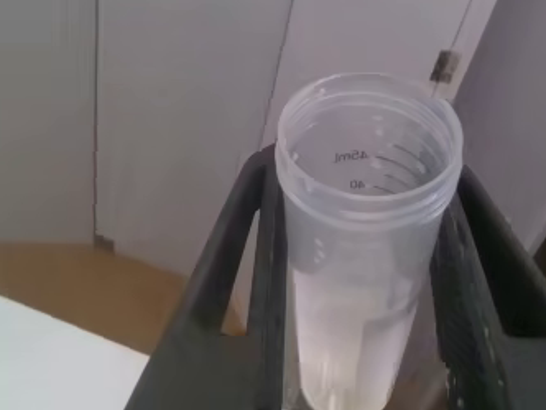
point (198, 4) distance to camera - 1033 mm
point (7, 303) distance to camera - 481 mm
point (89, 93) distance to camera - 1218 mm
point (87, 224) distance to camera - 1472 mm
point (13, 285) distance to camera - 1386 mm
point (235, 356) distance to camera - 76 mm
